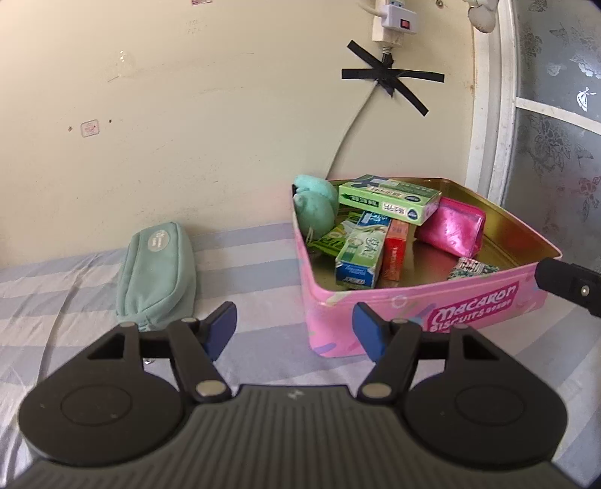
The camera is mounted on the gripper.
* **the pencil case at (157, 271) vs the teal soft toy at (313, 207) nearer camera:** pencil case
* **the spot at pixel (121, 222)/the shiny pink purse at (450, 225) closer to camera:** shiny pink purse at (450, 225)
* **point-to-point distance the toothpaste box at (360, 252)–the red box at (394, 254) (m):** 0.051
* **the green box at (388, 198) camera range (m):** 0.335
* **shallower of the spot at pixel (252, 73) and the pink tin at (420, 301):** pink tin at (420, 301)
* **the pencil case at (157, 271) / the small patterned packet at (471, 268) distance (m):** 0.373
